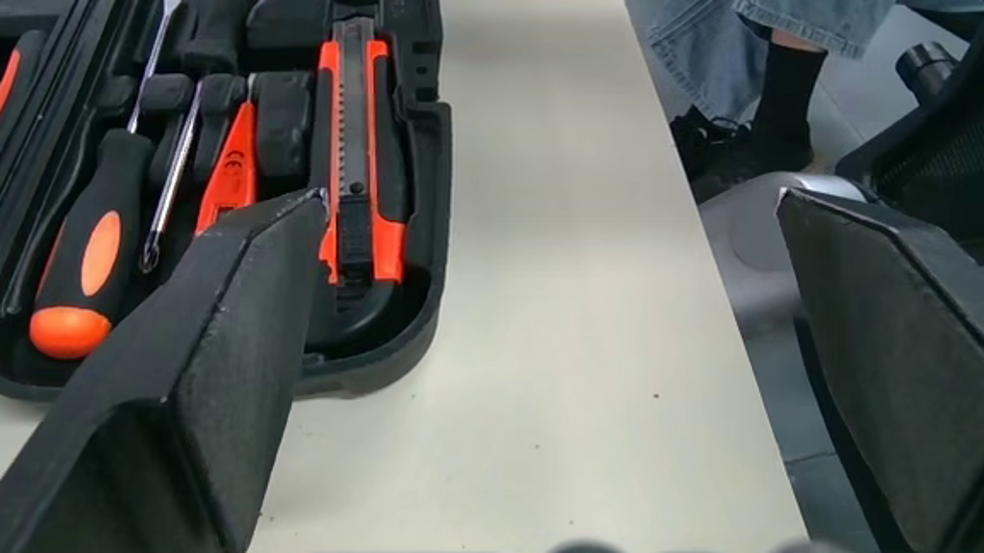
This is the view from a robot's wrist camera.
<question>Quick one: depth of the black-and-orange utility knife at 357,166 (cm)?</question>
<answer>~24.4 centimetres.</answer>
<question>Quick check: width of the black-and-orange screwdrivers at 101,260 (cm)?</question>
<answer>~2.4 centimetres.</answer>
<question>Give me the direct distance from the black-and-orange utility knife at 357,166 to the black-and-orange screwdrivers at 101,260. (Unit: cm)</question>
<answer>~8.6 centimetres.</answer>
